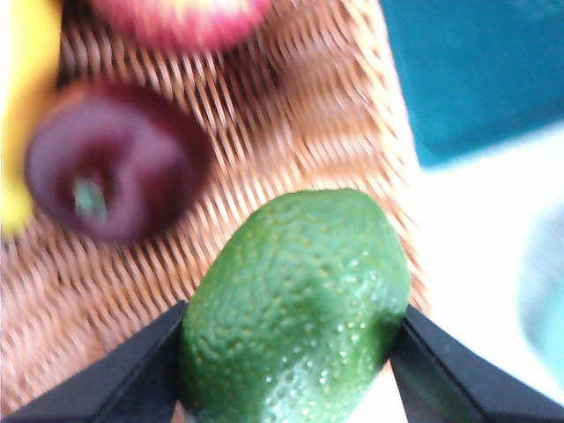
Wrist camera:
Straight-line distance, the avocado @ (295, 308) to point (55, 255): 16.0 cm.
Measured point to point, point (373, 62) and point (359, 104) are 1.6 cm apart.
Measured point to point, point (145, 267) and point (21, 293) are 5.4 cm apart.
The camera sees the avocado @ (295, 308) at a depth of 8.2 cm.
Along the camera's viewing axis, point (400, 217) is 17.2 cm out.
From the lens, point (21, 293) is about 18.0 cm away.
